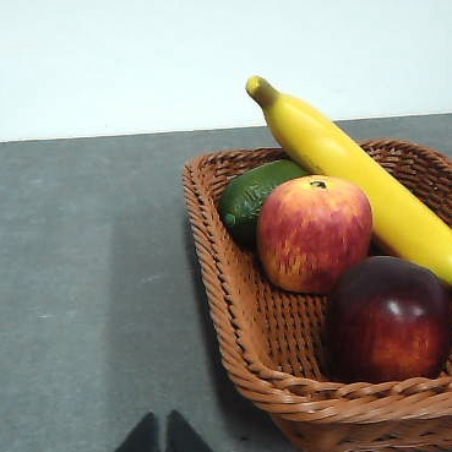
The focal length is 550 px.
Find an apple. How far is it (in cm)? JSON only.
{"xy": [316, 217], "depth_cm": 32.1}
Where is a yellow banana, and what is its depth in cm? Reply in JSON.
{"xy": [412, 233], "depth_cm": 35.0}
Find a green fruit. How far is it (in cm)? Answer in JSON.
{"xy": [245, 192], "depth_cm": 39.1}
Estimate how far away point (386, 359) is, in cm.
26.0
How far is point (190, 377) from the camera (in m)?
0.312
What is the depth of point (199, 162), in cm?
43.5
